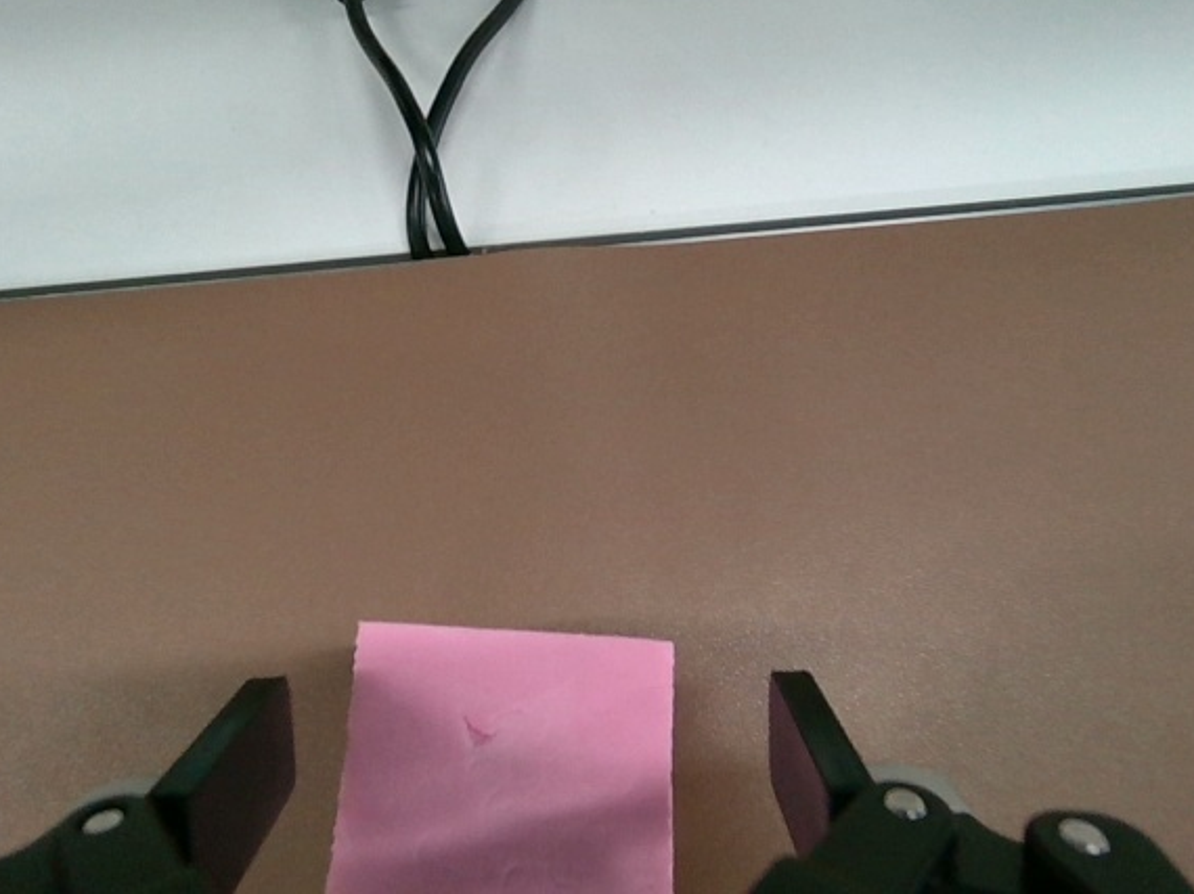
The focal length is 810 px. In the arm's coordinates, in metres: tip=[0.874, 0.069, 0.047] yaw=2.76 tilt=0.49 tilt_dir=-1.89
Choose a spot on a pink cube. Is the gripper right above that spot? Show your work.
Pink cube: pixel (505, 767)
Spot straight below the gripper: (531, 689)
Offset right in the image ≈ -0.004 m
Offset up in the image ≈ -0.014 m
Image right, in the arm's axes = (cos(yaw), sin(yaw)) = (cos(2.76), sin(2.76)) = (-0.928, 0.372)
Image up, in the arm's axes = (-sin(yaw), cos(yaw)) = (-0.372, -0.928)
Move = offset right × image right + offset up × image up = -0.004 × (-0.928, 0.372) + (-0.014) × (-0.372, -0.928) = (0.009, 0.012) m
Target = tip + move = (0.874, 0.069) + (0.009, 0.012) = (0.883, 0.081) m
Distance to move = √(0.009² + 0.012²) = 0.015 m
Lined up (within 0.02 m)? 0.015 < 0.02, so yes
